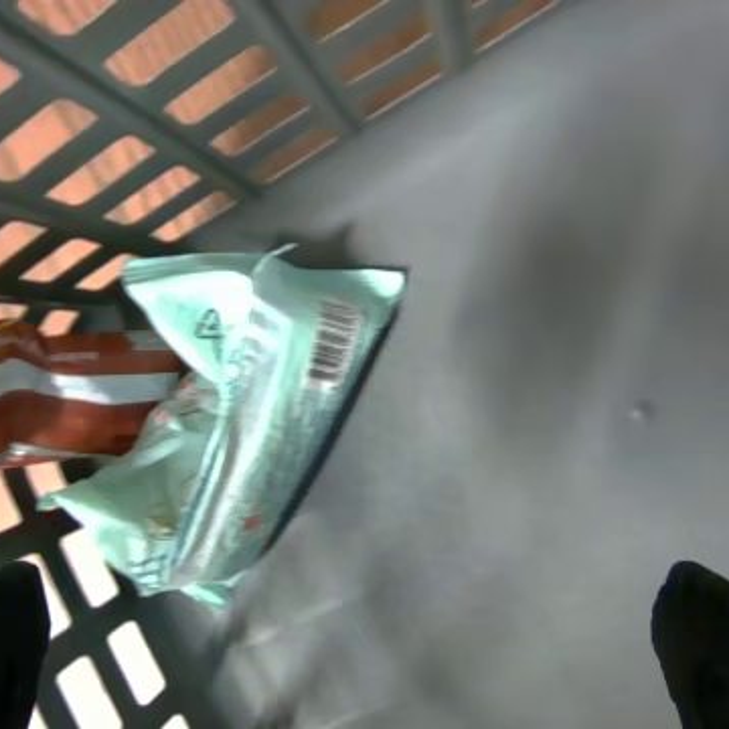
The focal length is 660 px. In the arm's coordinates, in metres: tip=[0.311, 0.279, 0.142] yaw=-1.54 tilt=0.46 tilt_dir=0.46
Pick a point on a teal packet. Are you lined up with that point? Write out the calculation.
Teal packet: pixel (272, 325)
Going straight down, the gripper lands at: (421, 453)
Gap right in the picture: about -0.037 m
Gap up in the picture: about 0.041 m
Picture right, in the arm's axes = (cos(yaw), sin(yaw)) = (cos(-1.54), sin(-1.54)) = (0.031, -1.000)
Picture up, in the arm's axes = (-sin(yaw), cos(yaw)) = (1.000, 0.031)
Move = gap right * picture right + gap up * picture up = -0.037 * (0.031, -1.000) + 0.041 * (1.000, 0.031) = (0.040, 0.038) m
Goal = tip + move = (0.311, 0.279) + (0.040, 0.038) = (0.351, 0.317) m
Distance to move = sqrt(0.040^2 + 0.038^2) = 0.055 m
Lined up (within 0.02 m)? 0.055 >= 0.02, so no
